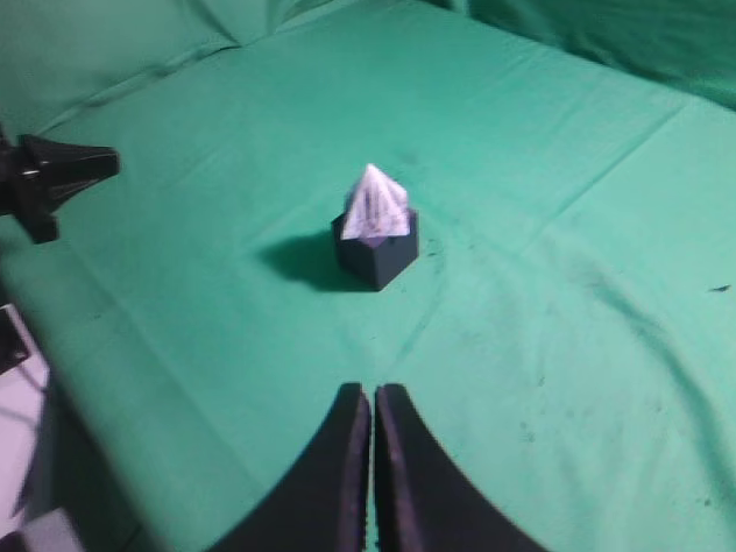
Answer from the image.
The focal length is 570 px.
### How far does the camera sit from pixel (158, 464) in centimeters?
45.4

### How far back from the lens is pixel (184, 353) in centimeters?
52.0

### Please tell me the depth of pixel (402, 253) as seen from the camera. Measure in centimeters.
54.2

